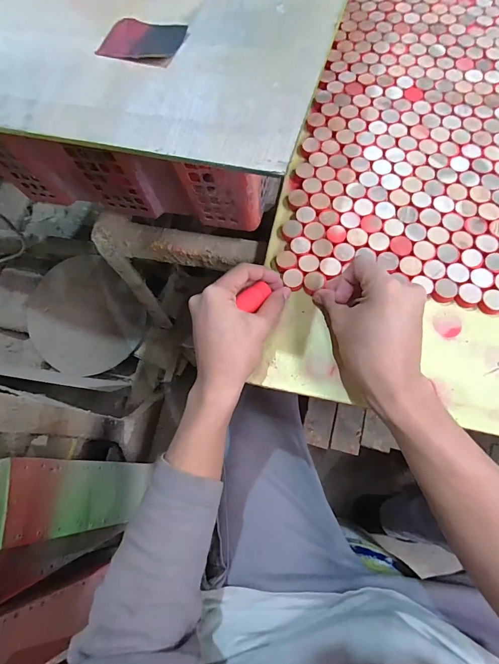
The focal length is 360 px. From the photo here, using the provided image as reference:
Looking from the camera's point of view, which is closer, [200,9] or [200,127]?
[200,127]

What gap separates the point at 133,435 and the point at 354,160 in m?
0.660

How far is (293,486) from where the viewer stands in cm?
45.1

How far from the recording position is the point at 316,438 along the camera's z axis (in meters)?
0.629

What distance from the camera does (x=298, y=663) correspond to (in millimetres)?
343

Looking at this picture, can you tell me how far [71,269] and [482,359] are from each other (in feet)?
3.168

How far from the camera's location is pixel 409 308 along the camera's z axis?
0.890 feet

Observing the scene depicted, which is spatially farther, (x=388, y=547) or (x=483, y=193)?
(x=388, y=547)

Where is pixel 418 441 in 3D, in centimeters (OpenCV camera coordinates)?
(13.0, 8.4, 27.4)

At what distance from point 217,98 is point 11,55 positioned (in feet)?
0.590

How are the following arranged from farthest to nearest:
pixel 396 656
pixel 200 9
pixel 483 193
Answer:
pixel 483 193 > pixel 396 656 > pixel 200 9

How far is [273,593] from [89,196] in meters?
0.503

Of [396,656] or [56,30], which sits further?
[396,656]

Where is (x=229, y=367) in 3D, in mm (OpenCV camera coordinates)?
(-17, 31, 306)

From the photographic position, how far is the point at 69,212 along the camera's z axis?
45.27 inches

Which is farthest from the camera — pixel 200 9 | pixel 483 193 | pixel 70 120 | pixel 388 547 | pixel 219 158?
pixel 388 547

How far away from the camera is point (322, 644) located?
34.8 centimetres

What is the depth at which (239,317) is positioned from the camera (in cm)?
31.2

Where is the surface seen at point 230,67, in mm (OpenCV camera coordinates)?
(-14, -185, 249)

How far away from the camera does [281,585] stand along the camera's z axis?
1.320 feet

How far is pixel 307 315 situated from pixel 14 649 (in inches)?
20.80

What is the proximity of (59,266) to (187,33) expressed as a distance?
2.813 feet

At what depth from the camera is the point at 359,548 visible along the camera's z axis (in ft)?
1.743
